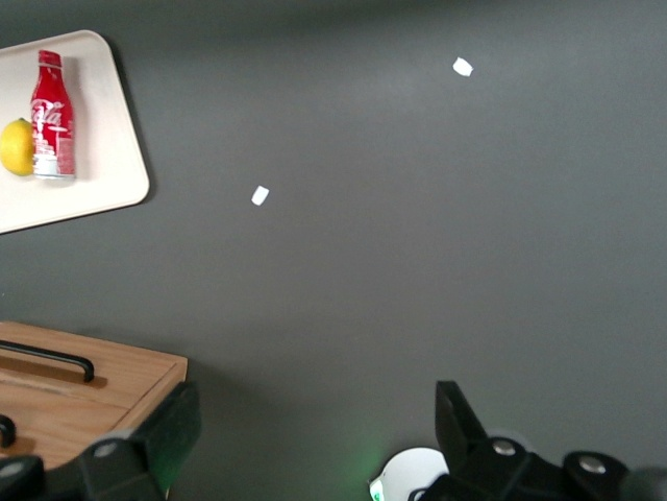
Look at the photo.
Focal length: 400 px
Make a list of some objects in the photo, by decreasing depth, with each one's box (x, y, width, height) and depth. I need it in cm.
1. white tray: [0, 30, 149, 204], 64.9 cm
2. yellow lemon: [0, 118, 34, 57], 60.2 cm
3. red coca-cola bottle: [31, 50, 44, 128], 59.3 cm
4. wooden box: [0, 321, 188, 148], 49.5 cm

